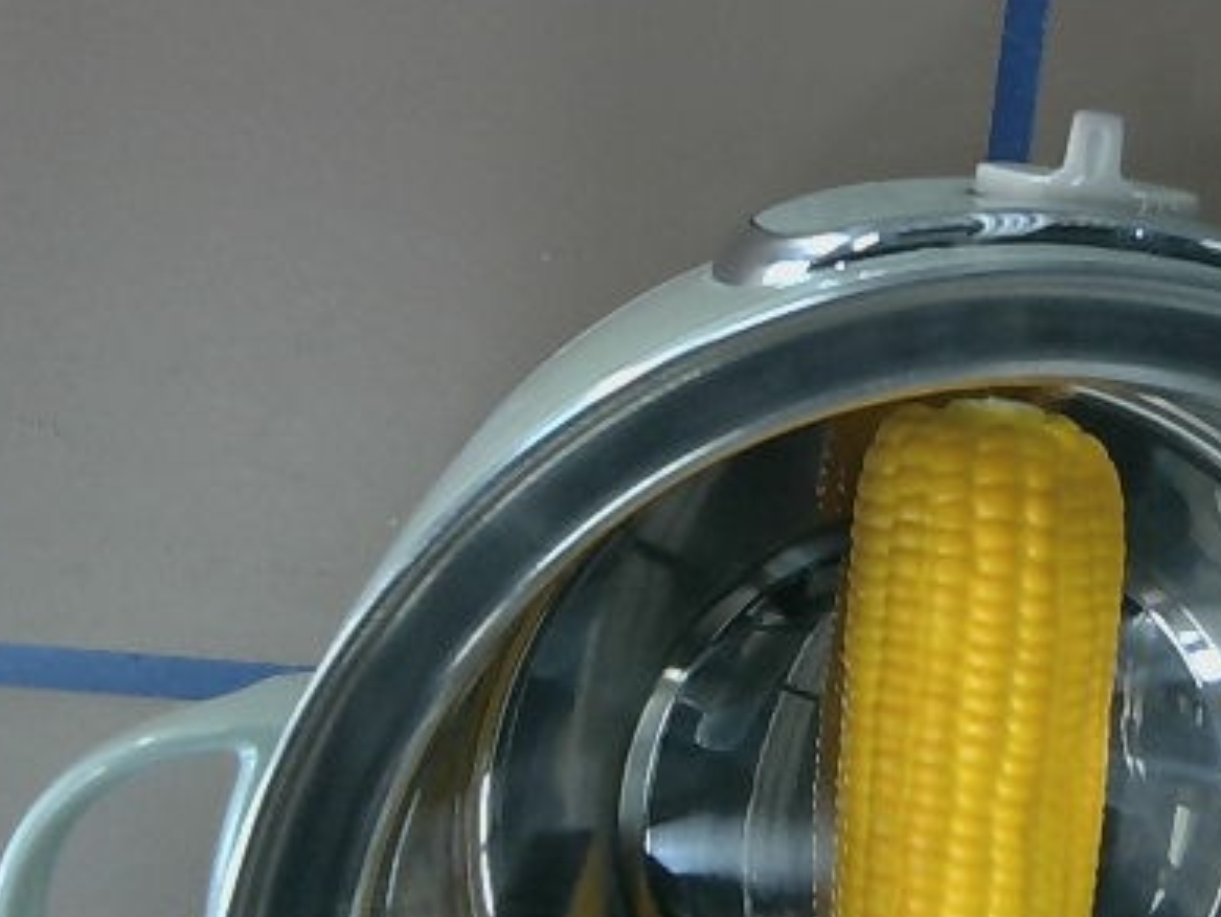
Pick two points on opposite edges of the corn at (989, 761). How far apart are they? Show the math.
True size ≈ 4.6 cm
Opposite edges: (839, 750), (1102, 770)
Size in the image = √((1102 - 839)² + (770 - 750)²) = 264 px
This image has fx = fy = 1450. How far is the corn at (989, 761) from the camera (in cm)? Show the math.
Distance from the camera = focal length · true size / size in the image = 1450 · 4.6 / 264 = 25.3 cm
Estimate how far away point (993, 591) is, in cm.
24.5
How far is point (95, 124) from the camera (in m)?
0.32
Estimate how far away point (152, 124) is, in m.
0.32
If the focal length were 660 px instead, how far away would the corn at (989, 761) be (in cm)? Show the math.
Distance from the camera = focal length · true size / size in the image = 660 · 4.6 / 264 = 11.5 cm
